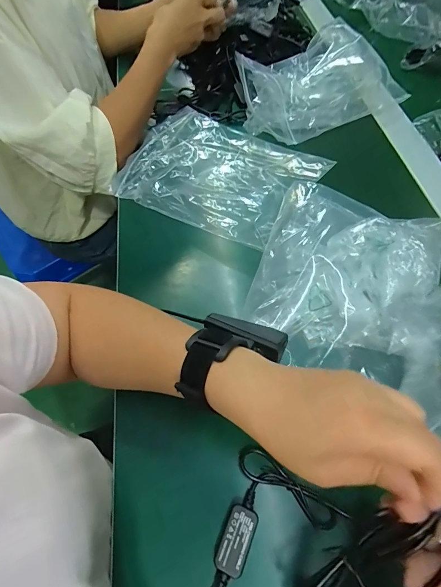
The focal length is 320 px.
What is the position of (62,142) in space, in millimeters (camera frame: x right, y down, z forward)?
(-181, -172, 370)

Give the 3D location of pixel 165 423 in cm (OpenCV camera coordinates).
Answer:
(-5.3, 12.5, 31.2)

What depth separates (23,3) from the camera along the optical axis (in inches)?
14.84

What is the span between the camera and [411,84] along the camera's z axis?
0.627 meters

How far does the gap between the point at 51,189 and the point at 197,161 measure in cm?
26.6

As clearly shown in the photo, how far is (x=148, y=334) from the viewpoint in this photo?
288 mm

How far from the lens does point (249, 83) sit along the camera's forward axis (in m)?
0.499

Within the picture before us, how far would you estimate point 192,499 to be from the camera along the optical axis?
0.294 meters

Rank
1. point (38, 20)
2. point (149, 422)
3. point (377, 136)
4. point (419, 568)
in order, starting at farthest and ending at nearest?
point (377, 136) > point (38, 20) > point (149, 422) > point (419, 568)

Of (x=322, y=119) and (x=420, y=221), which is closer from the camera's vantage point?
(x=420, y=221)

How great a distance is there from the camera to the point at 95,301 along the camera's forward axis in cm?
28.8

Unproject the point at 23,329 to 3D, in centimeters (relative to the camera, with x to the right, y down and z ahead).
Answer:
(-13.6, 2.5, 22.4)

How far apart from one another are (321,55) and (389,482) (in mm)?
597

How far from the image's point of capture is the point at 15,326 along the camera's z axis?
220 millimetres

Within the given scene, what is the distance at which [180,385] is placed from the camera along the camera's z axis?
224 mm

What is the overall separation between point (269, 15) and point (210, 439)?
654mm

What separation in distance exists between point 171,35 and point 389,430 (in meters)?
0.545

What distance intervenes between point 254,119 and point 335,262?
24.9 cm

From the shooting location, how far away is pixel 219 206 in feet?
1.378

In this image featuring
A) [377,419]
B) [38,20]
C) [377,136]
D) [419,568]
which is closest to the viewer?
[377,419]

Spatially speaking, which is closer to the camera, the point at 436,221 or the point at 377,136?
the point at 436,221

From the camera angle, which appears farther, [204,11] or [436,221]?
[204,11]

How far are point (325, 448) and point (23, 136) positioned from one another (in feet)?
1.387
